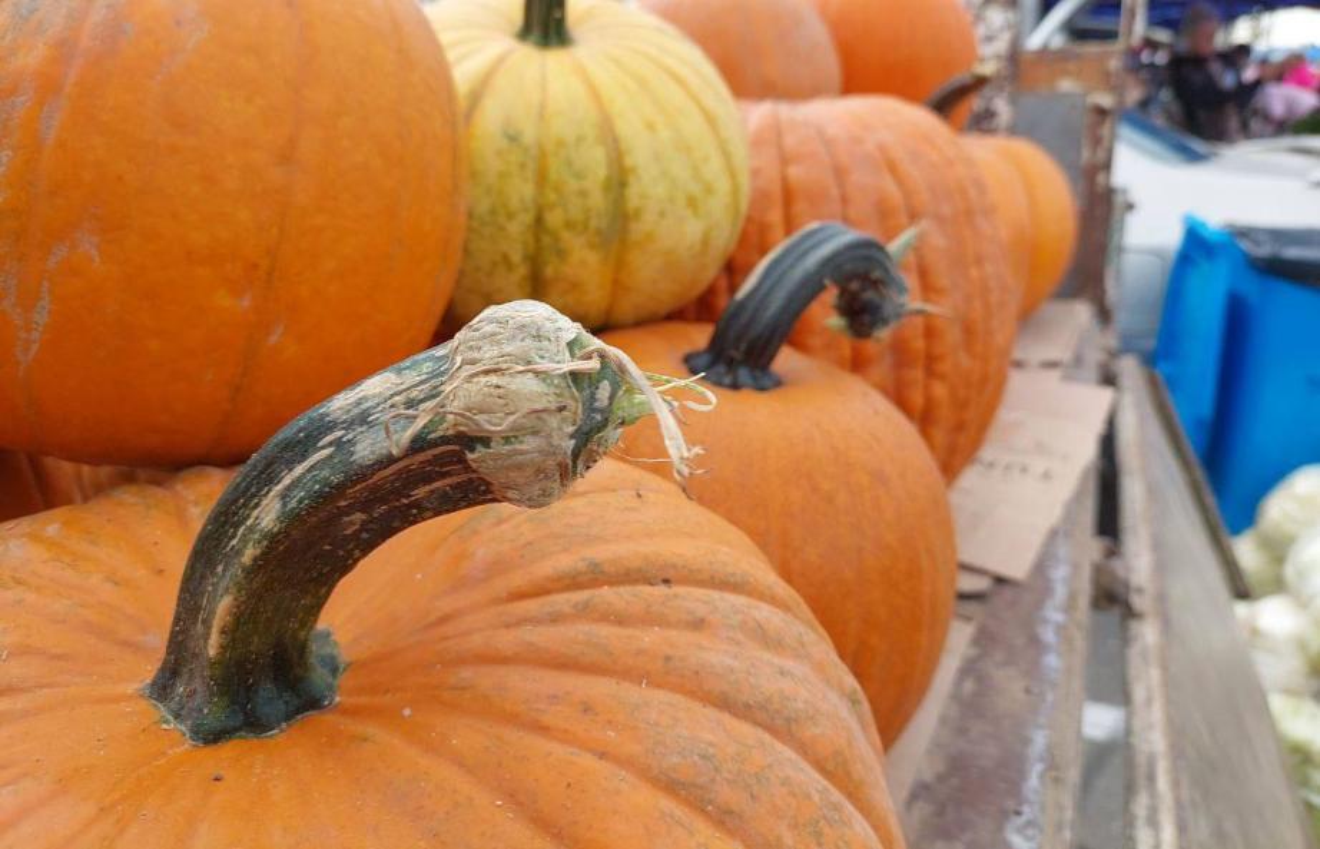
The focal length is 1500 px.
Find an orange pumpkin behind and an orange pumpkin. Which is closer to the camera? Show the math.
Orange pumpkin behind: pixel (886, 202), depth ≈ 95.4 cm
Orange pumpkin: pixel (819, 466), depth ≈ 74.0 cm
Depths: 74.0 < 95.4
Closer: orange pumpkin
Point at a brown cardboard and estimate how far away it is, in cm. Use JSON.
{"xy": [1027, 470], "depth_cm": 111.9}
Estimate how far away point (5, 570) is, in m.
0.541
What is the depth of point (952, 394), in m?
0.994
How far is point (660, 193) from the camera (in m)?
0.758
